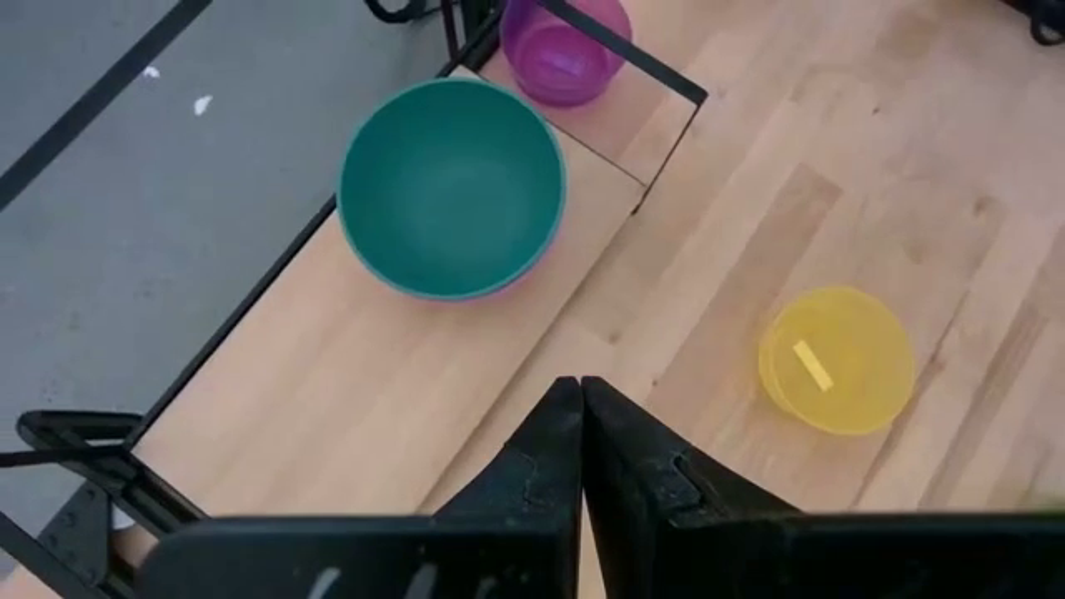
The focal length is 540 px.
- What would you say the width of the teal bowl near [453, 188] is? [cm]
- It's about 15.4 centimeters across.
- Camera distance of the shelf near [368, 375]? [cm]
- I'd estimate 41.1 centimeters.
